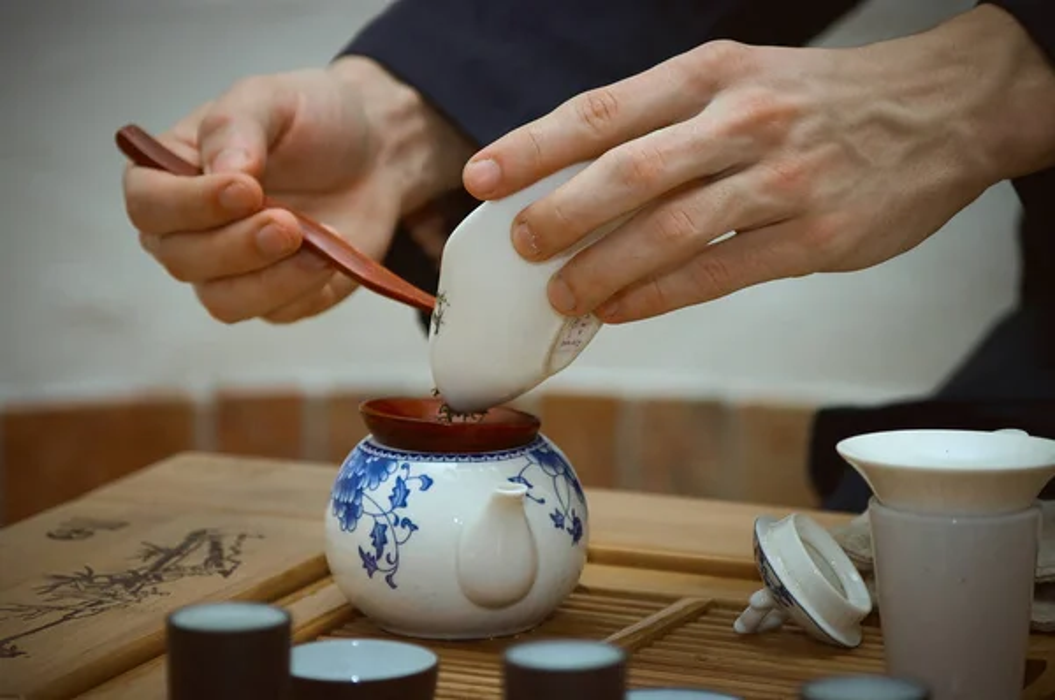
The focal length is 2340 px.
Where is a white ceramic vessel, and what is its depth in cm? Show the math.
Location: (456, 537)
Endpoints: (326, 537), (586, 537)
Span in pixels = 586 - 326 = 260 px
Actual span ≈ 9.2 cm
Depth = focal length * actual span / span in pixels = 2340 * 9.2 / 260 = 82.8 cm
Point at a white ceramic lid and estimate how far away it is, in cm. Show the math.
Location: (806, 583)
Endpoints: (755, 521), (857, 644)
Span in pixels = sqrt((857 - 755)^2 + (644 - 521)^2) = 160 px
Actual span ≈ 5.7 cm
Depth = focal length * actual span / span in pixels = 2340 * 5.7 / 160 = 83.4 cm
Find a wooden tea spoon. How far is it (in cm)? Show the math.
Location: (310, 227)
Endpoints: (120, 132), (433, 305)
Span in pixels = sqrt((433 - 120)^2 + (305 - 132)^2) = 358 px
Actual span ≈ 14.5 cm
Depth = focal length * actual span / span in pixels = 2340 * 14.5 / 358 = 94.8 cm
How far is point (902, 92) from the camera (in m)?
0.87
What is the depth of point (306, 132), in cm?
105.7
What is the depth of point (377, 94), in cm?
110.2
